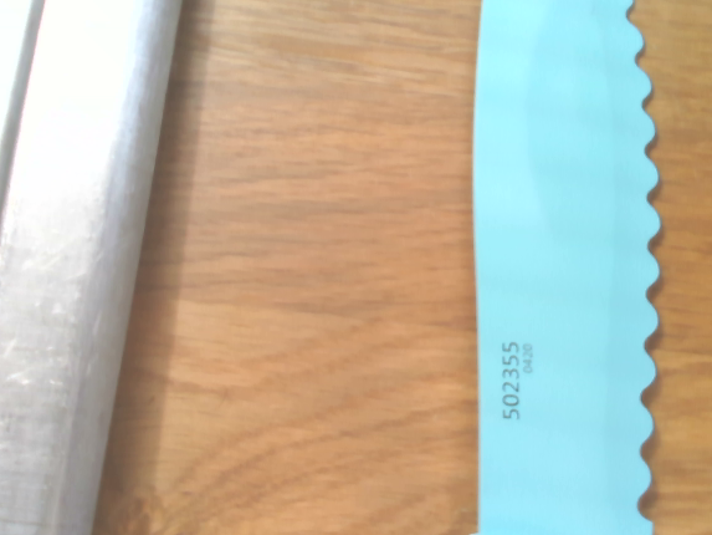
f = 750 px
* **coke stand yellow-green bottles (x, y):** Not in frame
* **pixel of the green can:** Can't see any green can
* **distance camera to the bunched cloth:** Can't see any bunched cloth
